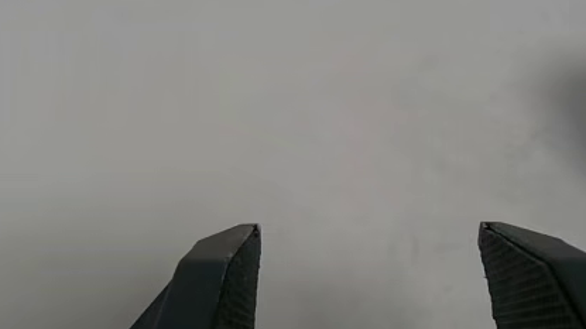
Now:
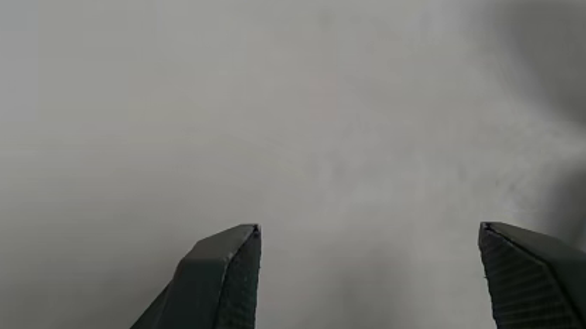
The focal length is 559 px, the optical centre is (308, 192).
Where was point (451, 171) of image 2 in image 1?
hidden
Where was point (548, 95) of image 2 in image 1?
out of view
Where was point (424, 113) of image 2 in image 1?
[492, 194]
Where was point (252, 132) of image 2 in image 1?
[337, 210]
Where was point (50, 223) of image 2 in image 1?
hidden
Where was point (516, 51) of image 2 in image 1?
[578, 133]
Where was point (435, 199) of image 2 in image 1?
hidden
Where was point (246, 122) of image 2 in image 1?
[332, 201]
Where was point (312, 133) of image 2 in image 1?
[391, 212]
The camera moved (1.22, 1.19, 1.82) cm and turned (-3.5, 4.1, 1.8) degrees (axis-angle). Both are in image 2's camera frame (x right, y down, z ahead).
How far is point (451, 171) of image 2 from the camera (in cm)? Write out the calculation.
Same point in image 1: hidden, so can't triangulate
Estimated depth ≈ 15.9 cm
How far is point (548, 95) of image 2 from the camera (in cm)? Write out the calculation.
Same point in image 1: out of view, so can't triangulate
Estimated depth ≈ 18.5 cm
